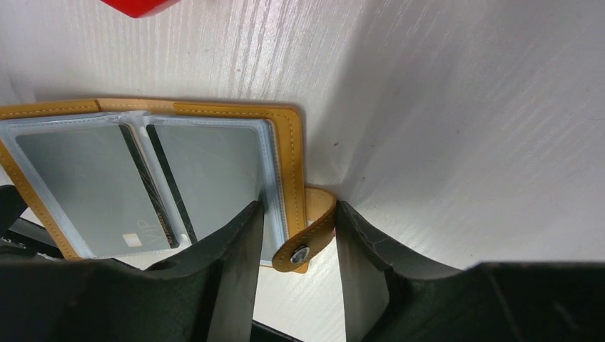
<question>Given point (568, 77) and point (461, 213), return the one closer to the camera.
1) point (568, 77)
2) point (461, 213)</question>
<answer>1)</answer>
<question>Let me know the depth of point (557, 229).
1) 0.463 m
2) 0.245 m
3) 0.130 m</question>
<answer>3)</answer>
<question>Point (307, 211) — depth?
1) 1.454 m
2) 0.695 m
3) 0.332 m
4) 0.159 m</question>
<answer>4)</answer>
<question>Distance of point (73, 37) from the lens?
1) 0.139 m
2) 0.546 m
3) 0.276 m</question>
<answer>1)</answer>
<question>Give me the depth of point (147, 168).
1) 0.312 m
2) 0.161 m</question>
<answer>2)</answer>
